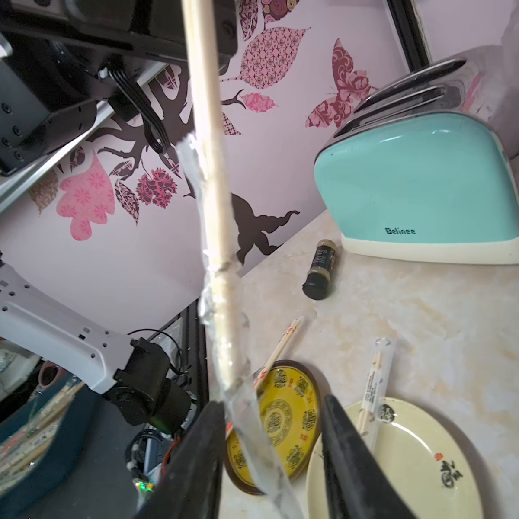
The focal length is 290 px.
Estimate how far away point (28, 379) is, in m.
1.080
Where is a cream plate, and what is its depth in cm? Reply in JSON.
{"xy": [421, 460], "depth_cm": 26.7}
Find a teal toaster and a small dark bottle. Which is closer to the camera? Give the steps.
Teal toaster: pixel (439, 168), depth: about 31.6 cm
Small dark bottle: pixel (315, 287), depth: about 48.5 cm
Compare the depths: 31.6 < 48.5
Closer: teal toaster
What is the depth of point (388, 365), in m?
0.329
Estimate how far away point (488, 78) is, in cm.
30.4
